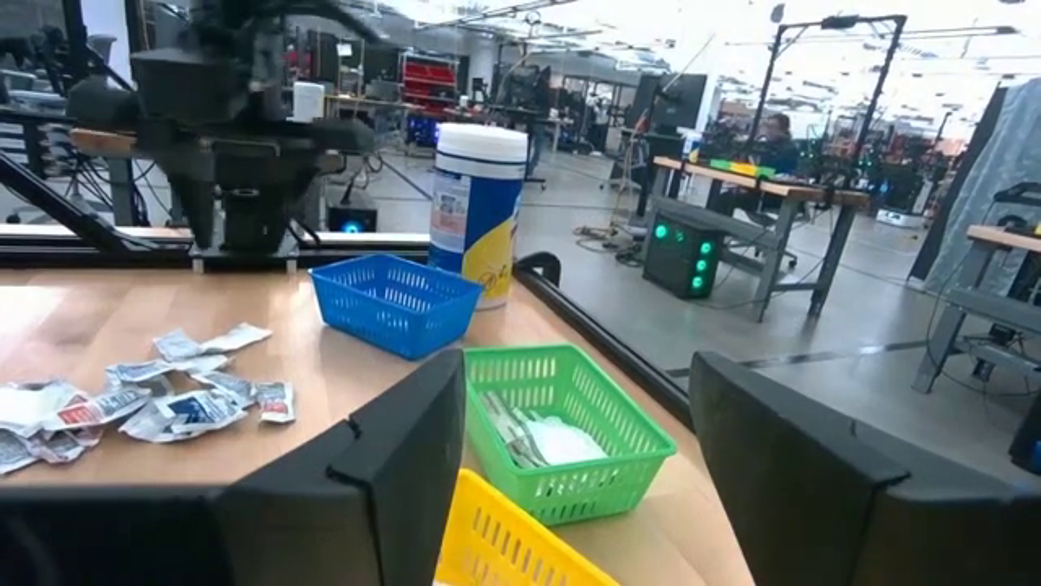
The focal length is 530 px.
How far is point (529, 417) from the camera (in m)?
0.445
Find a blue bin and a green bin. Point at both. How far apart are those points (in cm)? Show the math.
Blue bin: at (413, 293), depth ≈ 64.3 cm
Green bin: at (547, 380), depth ≈ 45.4 cm
Difference across the image ≈ 17.0 cm
Depth difference = 64.3 - 45.4 = 18.9 cm
Total distance = √(difference across the image² + depth difference²) = √(17.0² + 18.9²) = 25.4 cm
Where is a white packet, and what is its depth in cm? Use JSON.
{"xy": [272, 393], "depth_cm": 43.5}
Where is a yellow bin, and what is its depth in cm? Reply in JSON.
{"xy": [500, 551], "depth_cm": 26.7}
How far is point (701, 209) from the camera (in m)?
3.090
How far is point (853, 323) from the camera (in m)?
3.135
